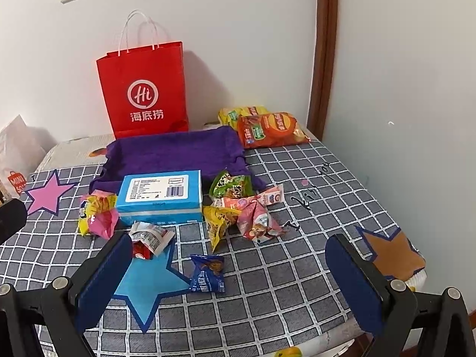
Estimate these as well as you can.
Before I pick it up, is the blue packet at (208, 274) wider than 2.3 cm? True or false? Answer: true
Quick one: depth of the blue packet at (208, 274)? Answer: 30.9 cm
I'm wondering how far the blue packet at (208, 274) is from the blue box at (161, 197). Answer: 15.7 cm
